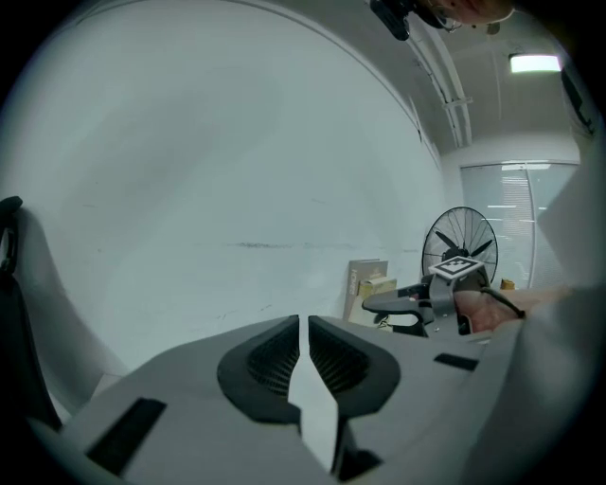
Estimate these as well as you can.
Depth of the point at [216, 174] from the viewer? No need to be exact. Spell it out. Twenty-two centimetres.
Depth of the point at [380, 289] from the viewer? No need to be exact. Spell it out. Thirty-six centimetres.
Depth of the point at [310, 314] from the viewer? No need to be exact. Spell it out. Thirty-four centimetres.
